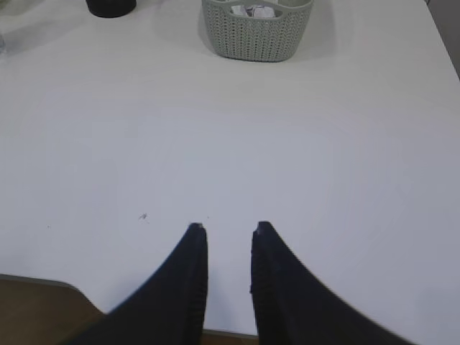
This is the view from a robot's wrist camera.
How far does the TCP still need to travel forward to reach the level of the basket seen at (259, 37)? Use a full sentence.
The forward offset of the basket seen at (259, 37) from the gripper's fingertips along the tool axis is 0.393 metres.

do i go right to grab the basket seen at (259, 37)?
yes

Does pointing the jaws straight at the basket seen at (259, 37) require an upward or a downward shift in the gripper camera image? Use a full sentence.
In this camera frame, the fingers aim at the basket seen at (259, 37) once they move up.

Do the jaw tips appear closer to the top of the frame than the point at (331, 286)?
Yes.

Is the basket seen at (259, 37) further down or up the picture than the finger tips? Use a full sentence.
In the picture, the basket seen at (259, 37) appears further up.

